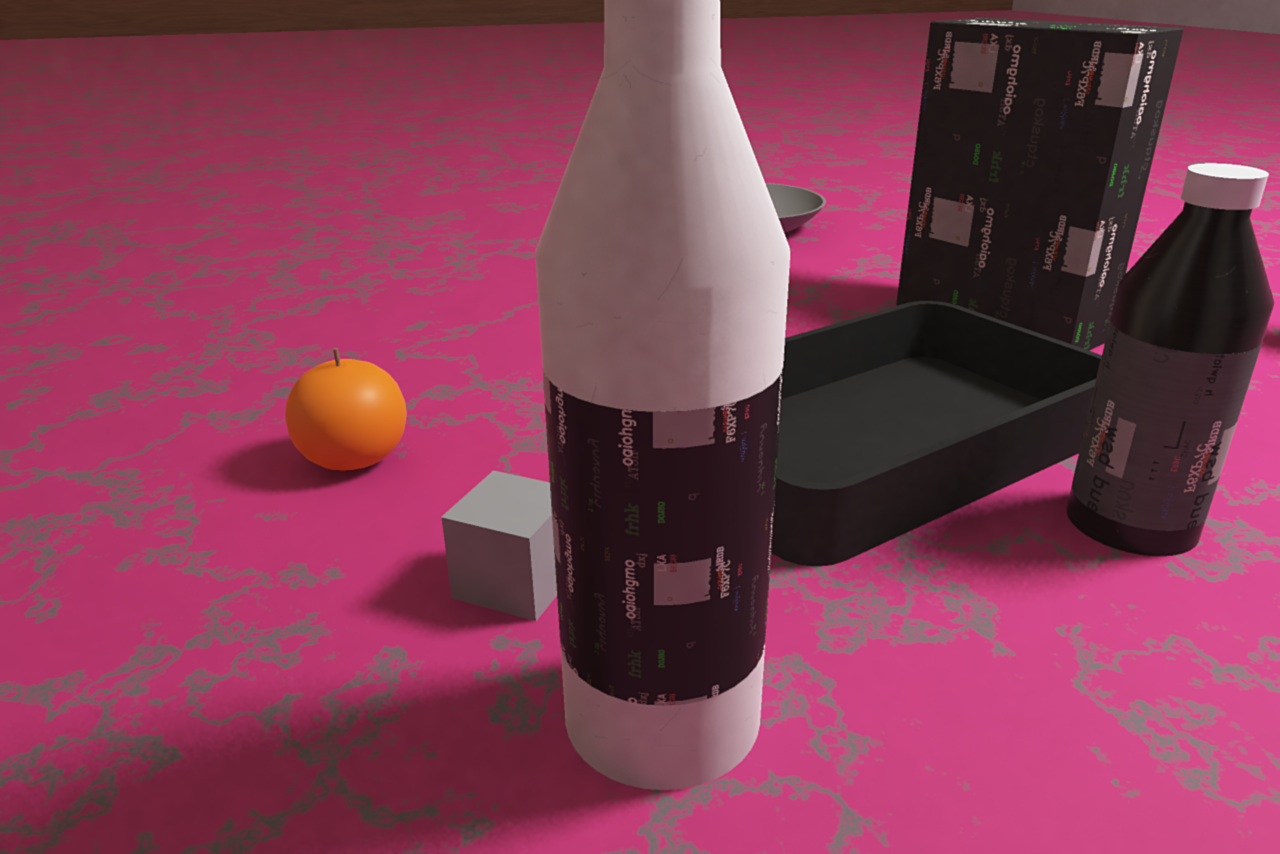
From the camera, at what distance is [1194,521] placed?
44.5 centimetres

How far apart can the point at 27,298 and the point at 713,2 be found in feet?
2.62

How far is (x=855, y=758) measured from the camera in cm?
34.1

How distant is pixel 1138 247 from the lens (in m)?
0.91

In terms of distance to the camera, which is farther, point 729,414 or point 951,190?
point 951,190

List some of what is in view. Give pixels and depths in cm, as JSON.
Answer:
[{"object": "bottle", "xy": [1175, 371], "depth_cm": 41.1}, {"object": "tray", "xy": [908, 406], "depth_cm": 59.5}]

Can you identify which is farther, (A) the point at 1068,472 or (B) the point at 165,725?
(A) the point at 1068,472

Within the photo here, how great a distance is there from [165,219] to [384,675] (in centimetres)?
86.4

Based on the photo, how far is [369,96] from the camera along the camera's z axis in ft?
6.35

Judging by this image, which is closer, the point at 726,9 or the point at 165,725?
the point at 165,725

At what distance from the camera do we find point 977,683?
1.232ft

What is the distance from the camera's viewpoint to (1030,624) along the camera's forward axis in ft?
1.34

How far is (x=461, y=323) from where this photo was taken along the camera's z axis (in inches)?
29.37

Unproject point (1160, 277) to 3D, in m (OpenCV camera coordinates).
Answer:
(0.229, -0.066, 0.408)

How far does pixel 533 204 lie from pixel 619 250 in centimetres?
88.3

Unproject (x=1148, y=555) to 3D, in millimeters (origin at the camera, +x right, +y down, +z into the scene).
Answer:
(248, 63, 452)

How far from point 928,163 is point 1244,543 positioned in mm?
367

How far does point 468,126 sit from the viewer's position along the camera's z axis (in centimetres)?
158.8
